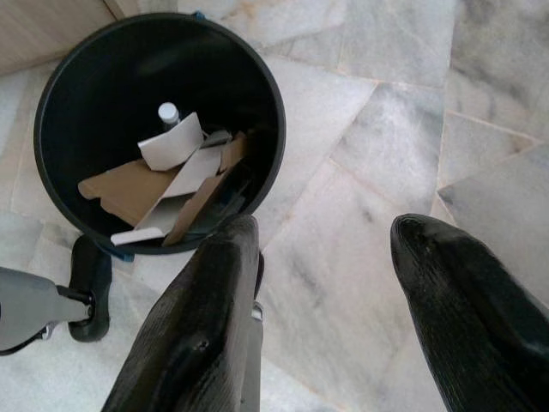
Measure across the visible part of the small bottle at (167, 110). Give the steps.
Physical size ≈ 3.6 cm
Edge pixels: (163, 103), (174, 124)
Size in pixels = √((174 - 163)² + (124 - 103)²) = 24 px
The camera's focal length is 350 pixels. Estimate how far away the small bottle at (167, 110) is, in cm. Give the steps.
Depth = focal length × physical size / size in pixels = 350 × 3.6 / 24 = 52.5 cm
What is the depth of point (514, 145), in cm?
71.2
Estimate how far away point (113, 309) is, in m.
0.663
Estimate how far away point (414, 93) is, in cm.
71.3
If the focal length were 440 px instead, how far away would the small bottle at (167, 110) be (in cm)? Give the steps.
Depth = focal length × physical size / size in pixels = 440 × 3.6 / 24 = 66.0 cm
